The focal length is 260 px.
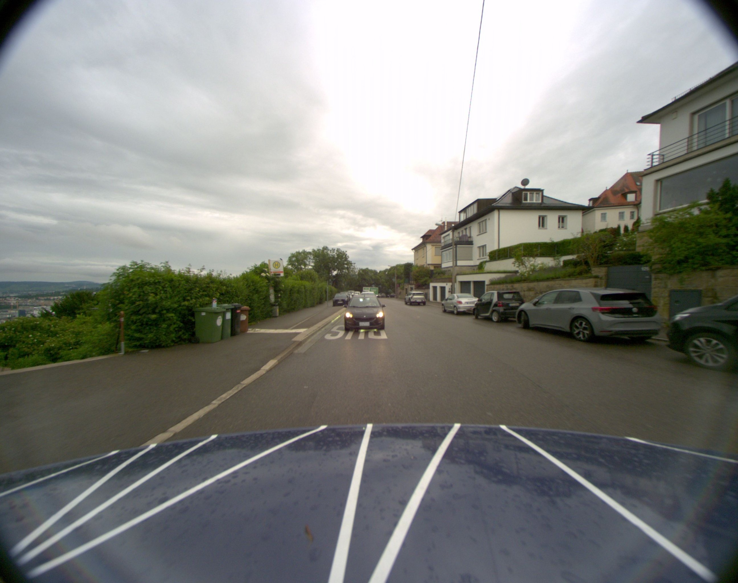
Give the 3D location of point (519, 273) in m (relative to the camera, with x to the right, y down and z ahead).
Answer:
(10.26, -1.43, 17.84)

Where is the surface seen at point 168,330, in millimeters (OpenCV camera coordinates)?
(-5175, 919, 6652)

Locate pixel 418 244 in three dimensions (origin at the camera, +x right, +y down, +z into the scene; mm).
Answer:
(12228, -12621, 65452)

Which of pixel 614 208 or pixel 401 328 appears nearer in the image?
pixel 401 328

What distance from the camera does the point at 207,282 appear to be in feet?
27.0

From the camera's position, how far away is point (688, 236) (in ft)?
27.9

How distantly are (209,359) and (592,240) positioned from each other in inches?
649

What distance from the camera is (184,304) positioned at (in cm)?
695

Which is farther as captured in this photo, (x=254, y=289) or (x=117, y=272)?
(x=254, y=289)

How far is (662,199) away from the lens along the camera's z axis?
45.1 ft

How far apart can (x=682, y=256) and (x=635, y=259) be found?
4325mm

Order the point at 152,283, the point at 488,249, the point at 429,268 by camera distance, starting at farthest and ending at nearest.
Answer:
the point at 429,268
the point at 488,249
the point at 152,283

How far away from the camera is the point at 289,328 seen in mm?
11119

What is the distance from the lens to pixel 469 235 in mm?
36269

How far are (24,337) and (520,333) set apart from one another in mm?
33052

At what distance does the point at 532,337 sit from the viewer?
8.63 meters

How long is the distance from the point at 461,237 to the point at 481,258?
421 cm

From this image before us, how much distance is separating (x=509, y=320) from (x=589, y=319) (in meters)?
6.47

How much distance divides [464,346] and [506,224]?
28.3 m

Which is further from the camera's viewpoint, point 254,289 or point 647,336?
point 254,289

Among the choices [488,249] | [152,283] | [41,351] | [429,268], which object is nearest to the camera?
[152,283]

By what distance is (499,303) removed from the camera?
12122 mm

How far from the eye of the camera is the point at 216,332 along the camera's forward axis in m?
7.34
